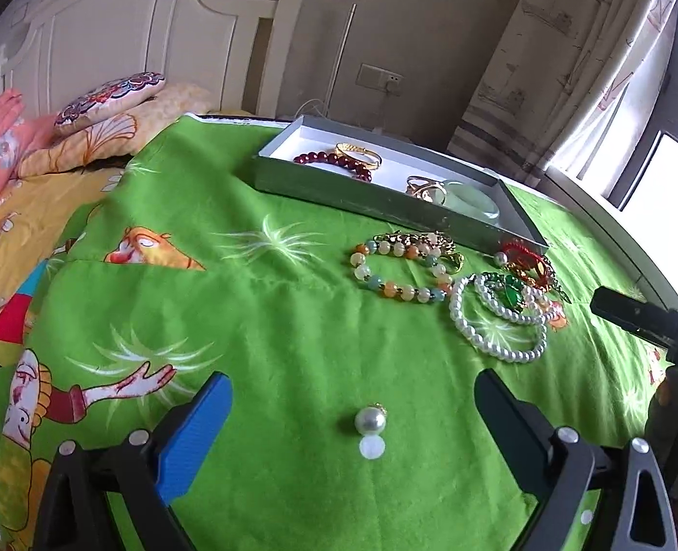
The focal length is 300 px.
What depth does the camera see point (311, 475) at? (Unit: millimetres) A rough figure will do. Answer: around 103mm
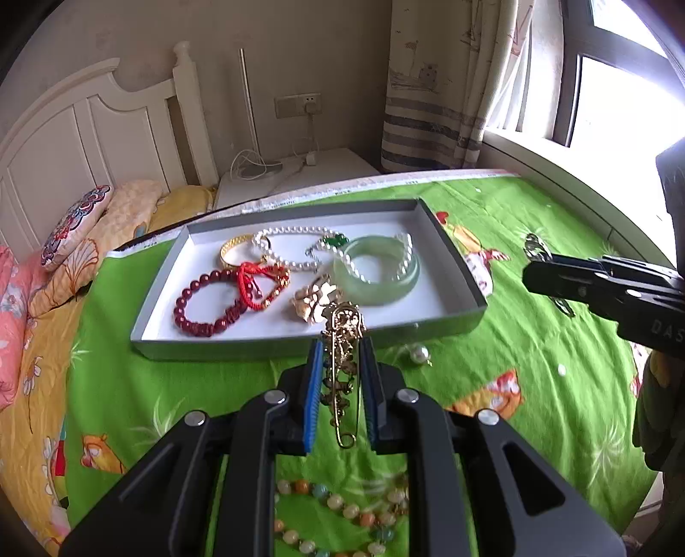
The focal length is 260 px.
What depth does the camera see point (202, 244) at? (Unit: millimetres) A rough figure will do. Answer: around 291mm
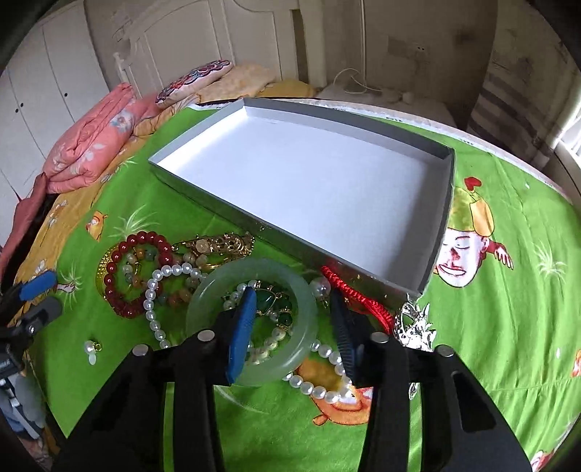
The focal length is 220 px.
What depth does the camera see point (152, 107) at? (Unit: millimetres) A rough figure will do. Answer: around 836mm
